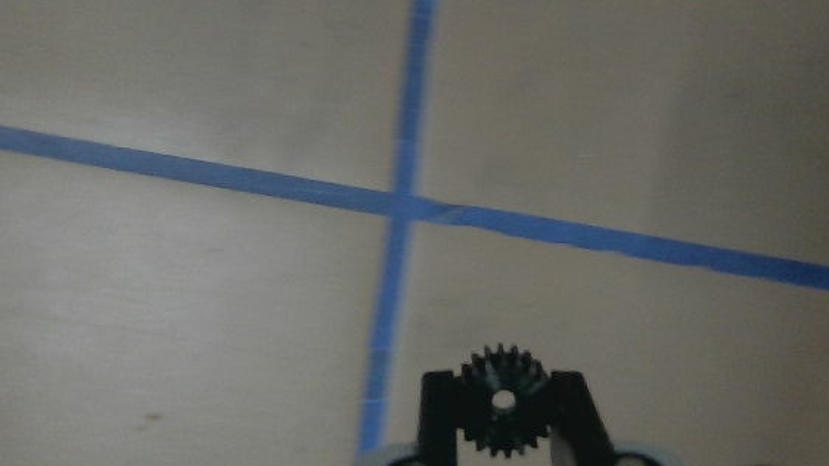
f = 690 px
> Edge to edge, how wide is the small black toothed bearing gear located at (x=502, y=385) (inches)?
0.7 in.
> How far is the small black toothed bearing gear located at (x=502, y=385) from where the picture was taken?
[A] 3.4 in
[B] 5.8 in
[B]
